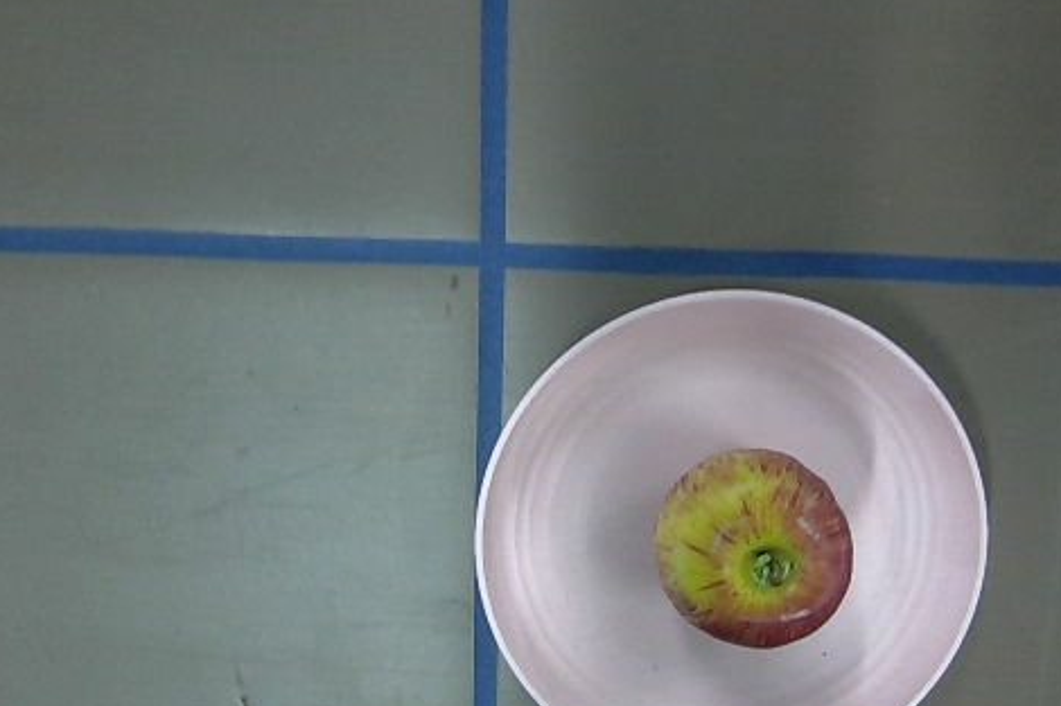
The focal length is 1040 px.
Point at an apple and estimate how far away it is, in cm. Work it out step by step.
Location: (752, 535)
Opposite edges: (655, 548), (852, 548)
Apparent span = 852 − 655 = 197 px
Real span ≈ 6.9 cm
Depth = focal length × real span / apparent span = 1040 × 6.9 / 197 = 36.4 cm
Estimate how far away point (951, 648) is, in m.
0.415
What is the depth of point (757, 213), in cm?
41.0
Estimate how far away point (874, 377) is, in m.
0.405
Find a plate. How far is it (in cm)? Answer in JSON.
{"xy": [691, 377], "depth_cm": 41.6}
